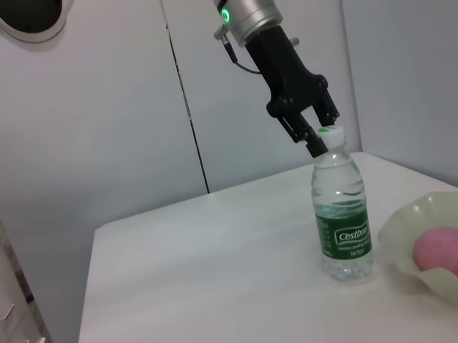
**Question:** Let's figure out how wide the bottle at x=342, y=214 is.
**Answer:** Approx. 5.9 cm

